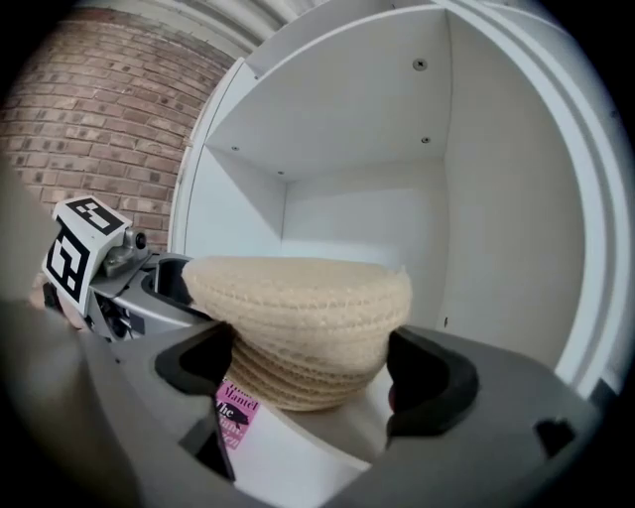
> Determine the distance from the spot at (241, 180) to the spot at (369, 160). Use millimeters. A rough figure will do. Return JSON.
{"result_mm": 276}
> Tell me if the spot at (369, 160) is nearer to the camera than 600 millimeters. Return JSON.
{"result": true}
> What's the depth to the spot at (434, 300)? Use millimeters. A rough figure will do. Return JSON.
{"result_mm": 211}
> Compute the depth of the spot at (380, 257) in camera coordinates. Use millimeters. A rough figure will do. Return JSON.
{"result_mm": 269}
